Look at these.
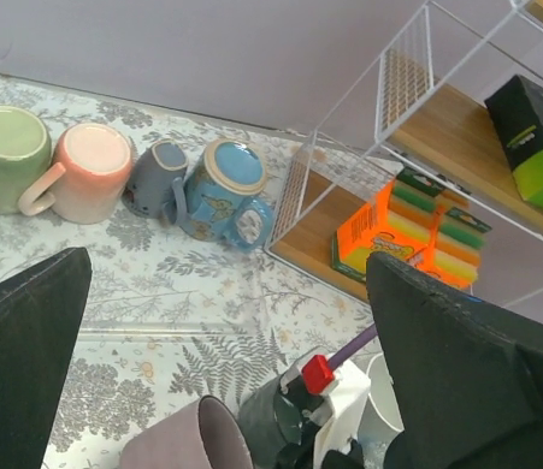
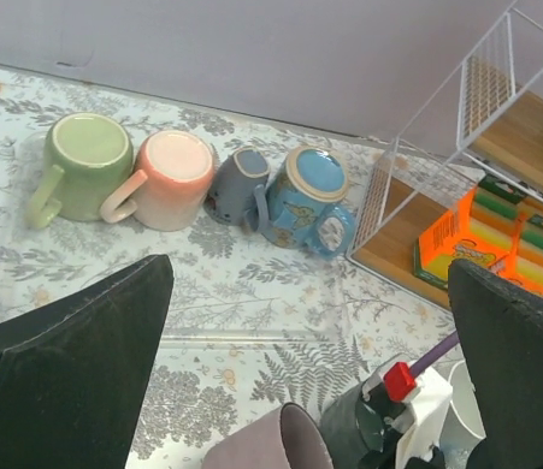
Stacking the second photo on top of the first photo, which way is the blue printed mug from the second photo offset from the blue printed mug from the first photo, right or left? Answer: right
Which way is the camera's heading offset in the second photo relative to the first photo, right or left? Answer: left
